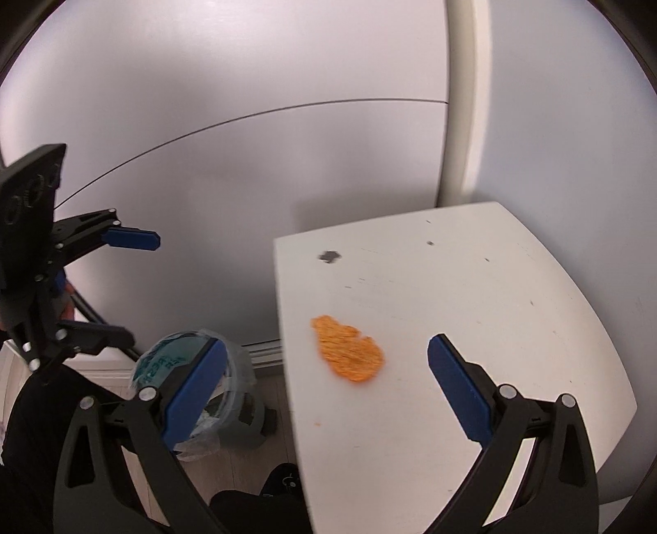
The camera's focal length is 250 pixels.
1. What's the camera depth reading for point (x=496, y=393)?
Approximately 64 mm.
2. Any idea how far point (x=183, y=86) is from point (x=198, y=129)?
Approximately 68 mm.
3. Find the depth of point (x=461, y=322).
Approximately 197 mm.
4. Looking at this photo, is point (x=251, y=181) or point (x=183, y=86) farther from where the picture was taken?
Point (x=251, y=181).
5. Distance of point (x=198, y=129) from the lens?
Approximately 259 mm.
